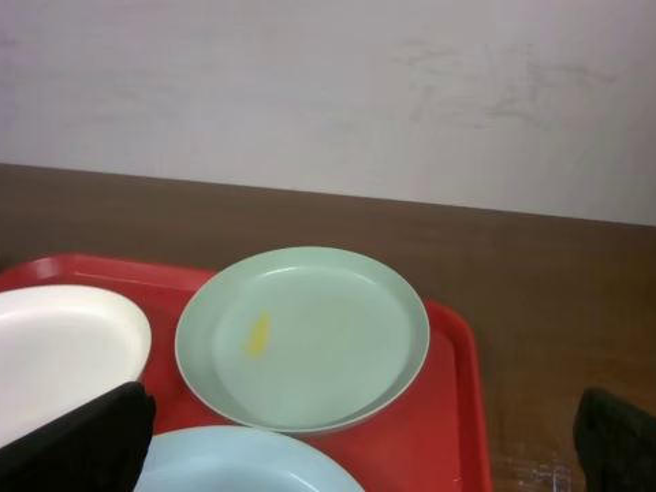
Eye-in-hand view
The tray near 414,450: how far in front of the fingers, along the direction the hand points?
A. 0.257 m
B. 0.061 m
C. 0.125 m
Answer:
C.
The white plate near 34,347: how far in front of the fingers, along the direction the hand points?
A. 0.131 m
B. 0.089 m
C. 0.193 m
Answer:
C.
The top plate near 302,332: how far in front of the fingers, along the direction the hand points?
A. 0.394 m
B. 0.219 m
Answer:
B.
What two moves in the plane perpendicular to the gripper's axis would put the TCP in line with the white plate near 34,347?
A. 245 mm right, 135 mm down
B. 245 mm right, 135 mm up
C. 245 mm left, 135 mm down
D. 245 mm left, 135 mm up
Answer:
C.
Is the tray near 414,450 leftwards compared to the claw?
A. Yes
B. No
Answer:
B.
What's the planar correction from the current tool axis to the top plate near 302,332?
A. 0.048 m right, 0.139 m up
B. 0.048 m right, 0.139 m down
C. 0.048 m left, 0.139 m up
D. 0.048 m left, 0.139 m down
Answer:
D.
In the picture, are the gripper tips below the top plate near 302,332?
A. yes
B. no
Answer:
A.
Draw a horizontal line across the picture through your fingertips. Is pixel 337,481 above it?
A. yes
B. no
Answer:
B.
